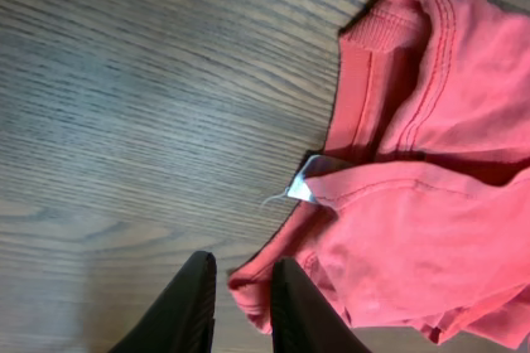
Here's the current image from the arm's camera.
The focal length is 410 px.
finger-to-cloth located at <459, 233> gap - 19.8 centimeters
